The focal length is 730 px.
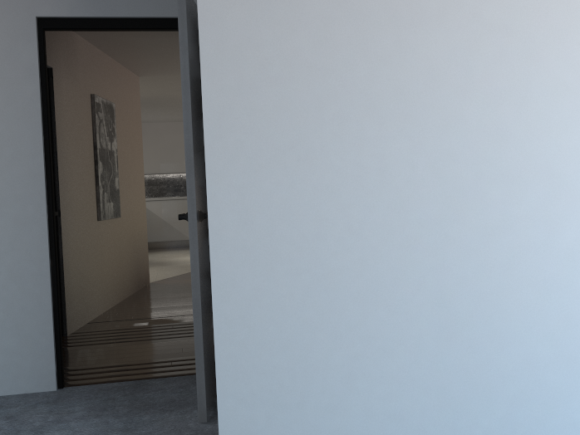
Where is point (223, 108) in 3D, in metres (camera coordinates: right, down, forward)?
(-0.25, -0.42, 2.80)

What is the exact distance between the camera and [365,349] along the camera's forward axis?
9.31ft

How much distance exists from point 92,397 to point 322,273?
184 centimetres

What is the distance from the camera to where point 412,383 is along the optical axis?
2.84 meters

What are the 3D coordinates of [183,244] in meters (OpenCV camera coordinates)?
(-2.09, 0.53, 14.53)

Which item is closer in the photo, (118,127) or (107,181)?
(107,181)

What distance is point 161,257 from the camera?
1248 centimetres

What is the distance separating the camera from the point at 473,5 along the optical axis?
9.12ft

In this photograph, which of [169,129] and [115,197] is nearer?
[115,197]

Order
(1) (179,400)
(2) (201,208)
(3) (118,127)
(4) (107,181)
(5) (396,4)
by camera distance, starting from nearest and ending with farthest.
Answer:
(5) (396,4)
(2) (201,208)
(1) (179,400)
(4) (107,181)
(3) (118,127)

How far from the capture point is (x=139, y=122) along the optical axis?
28.9 ft

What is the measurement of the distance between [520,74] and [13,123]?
9.07 feet

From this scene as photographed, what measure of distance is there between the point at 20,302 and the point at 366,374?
87.8 inches

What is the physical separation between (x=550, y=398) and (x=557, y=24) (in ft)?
4.81

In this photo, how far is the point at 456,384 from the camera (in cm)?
284

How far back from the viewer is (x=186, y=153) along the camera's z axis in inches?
134

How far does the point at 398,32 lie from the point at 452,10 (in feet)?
0.75

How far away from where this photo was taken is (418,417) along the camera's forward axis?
285 cm

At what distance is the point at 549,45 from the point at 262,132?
1.17m

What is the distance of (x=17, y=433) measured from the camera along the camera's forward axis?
11.4 feet

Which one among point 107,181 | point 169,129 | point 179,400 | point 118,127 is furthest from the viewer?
point 169,129

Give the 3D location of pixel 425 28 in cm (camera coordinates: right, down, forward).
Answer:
(52, -73, 278)
